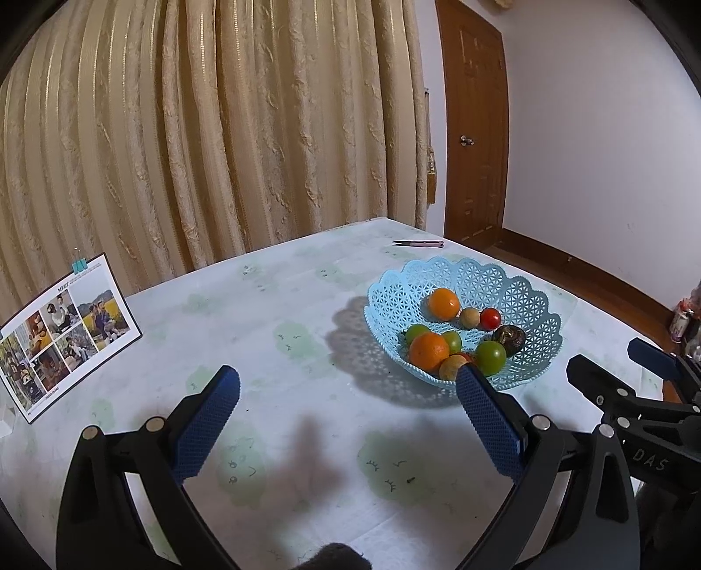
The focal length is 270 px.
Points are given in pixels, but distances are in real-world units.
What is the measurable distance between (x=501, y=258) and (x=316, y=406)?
234.8 cm

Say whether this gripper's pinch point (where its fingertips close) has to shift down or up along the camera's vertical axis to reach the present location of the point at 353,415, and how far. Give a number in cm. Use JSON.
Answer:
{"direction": "down", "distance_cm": 7.6}

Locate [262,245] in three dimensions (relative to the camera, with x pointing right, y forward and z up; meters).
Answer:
(-0.281, 0.856, 0.145)

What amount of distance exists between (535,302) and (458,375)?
232mm

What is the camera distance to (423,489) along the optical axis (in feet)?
0.500

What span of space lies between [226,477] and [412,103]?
1260mm

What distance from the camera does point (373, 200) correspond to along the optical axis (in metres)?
1.099

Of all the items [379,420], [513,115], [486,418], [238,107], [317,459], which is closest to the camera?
[486,418]

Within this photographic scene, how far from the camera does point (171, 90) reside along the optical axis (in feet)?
1.527

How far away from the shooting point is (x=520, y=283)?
0.284m

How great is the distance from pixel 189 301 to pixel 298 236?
0.637 m

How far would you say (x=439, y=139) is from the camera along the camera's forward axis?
1.310m

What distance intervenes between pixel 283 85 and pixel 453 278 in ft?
2.664

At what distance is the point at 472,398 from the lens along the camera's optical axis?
0.089 meters

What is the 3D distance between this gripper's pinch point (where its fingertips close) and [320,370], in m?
0.147

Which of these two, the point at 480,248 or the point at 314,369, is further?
the point at 480,248

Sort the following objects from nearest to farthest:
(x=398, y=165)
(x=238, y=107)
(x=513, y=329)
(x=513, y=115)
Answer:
(x=513, y=329) < (x=238, y=107) < (x=398, y=165) < (x=513, y=115)

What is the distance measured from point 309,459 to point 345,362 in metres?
0.113

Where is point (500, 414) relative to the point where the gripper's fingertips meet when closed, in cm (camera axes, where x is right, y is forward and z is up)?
(4.8, -6.2, -0.5)

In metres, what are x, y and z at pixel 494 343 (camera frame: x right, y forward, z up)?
(0.143, 0.229, -0.052)

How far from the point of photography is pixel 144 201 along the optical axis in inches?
22.00

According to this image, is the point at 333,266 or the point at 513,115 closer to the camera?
the point at 333,266

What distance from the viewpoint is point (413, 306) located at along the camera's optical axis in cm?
32.4

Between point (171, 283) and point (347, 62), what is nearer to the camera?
point (171, 283)

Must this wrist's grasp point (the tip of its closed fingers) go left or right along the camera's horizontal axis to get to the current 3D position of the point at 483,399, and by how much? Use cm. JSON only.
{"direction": "right", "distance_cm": 4.8}

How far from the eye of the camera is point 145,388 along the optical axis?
0.781 ft

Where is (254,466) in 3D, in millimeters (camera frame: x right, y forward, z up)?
(-75, 175, -144)
